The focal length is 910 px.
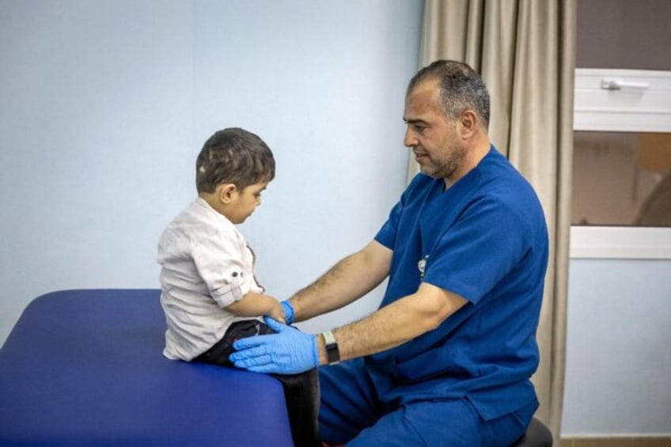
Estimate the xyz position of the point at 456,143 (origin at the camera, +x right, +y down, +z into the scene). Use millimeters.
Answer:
(278, -183, 2094)

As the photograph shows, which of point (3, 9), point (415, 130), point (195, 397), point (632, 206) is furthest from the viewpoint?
point (632, 206)

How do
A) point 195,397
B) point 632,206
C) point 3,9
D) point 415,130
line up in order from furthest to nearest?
point 632,206 > point 3,9 > point 415,130 > point 195,397

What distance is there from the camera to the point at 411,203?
7.56 ft

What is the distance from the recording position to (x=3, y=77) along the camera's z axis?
284 centimetres

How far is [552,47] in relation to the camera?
280 cm

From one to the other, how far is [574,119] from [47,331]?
186 centimetres

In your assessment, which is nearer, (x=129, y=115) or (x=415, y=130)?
(x=415, y=130)

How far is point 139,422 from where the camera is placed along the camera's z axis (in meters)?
1.49

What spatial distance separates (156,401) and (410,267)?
0.81m

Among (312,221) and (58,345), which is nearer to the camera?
(58,345)

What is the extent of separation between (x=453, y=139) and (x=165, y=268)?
2.38 ft

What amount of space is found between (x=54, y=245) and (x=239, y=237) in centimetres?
133

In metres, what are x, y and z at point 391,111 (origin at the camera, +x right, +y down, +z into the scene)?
(0.18, -0.36, 2.93)

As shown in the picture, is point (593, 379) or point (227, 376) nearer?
point (227, 376)

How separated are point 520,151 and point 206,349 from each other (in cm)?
140

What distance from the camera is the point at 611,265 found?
10.2 ft

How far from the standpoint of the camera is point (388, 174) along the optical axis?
116 inches

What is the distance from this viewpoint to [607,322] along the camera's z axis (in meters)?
3.12

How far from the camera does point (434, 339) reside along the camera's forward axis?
207cm

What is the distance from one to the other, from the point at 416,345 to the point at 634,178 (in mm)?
2125

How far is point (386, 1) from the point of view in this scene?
9.46ft

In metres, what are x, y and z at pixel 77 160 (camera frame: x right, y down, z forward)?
(-0.81, -0.20, 2.88)
